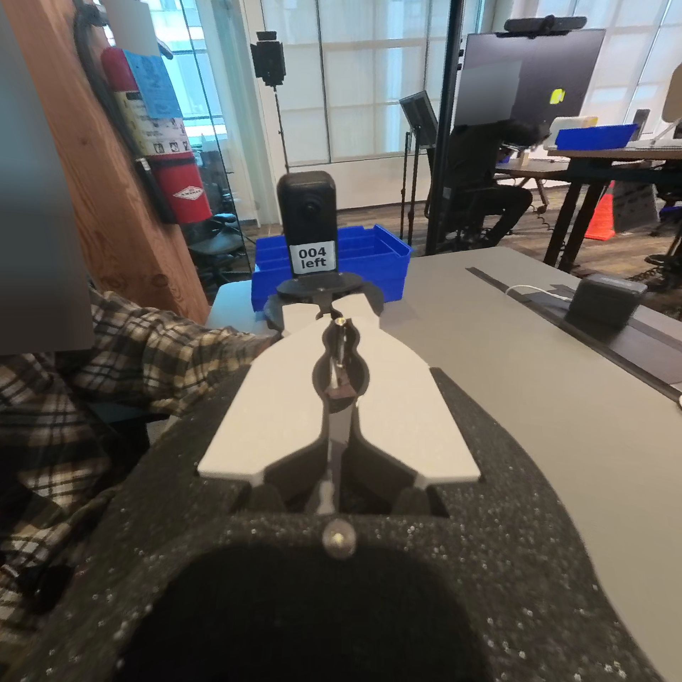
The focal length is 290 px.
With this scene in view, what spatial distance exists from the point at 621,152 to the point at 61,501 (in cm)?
228.1

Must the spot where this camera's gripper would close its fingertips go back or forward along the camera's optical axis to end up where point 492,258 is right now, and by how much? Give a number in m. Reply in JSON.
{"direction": "forward", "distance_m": 0.574}

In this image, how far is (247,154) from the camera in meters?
3.978

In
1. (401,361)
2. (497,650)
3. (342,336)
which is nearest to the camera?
(497,650)

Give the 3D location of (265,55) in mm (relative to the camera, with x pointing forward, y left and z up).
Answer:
(2539, 670, 2532)

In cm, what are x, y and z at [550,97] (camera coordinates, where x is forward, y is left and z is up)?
(352.0, -258.1, 299.6)

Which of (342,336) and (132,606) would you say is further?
(342,336)

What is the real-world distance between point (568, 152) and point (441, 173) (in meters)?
1.084

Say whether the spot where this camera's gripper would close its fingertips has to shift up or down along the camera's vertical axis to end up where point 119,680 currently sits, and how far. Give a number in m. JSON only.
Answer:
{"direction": "down", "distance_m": 0.052}

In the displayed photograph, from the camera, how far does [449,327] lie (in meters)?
0.480

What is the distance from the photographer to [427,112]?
161.1cm

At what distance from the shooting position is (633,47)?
4474 mm

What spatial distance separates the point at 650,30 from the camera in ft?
14.395

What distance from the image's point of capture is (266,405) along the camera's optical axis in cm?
8.0

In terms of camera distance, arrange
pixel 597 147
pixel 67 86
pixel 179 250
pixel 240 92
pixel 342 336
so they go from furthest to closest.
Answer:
pixel 240 92
pixel 597 147
pixel 179 250
pixel 67 86
pixel 342 336

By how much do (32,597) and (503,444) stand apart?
14.54 inches

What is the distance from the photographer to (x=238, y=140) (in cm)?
387.1

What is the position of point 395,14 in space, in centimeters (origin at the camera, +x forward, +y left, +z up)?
(378.7, -71.7, 432.8)

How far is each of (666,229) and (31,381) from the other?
190.05 inches

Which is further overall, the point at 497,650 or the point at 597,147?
the point at 597,147

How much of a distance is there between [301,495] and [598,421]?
1.058ft

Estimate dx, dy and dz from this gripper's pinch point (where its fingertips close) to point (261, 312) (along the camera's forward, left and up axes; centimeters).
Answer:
(42.6, 15.8, 4.8)

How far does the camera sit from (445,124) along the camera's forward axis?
1.091 meters

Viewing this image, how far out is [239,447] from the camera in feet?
0.224

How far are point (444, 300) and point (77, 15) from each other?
0.776 m

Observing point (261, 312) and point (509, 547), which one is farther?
point (261, 312)

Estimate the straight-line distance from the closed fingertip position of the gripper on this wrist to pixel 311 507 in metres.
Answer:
0.196
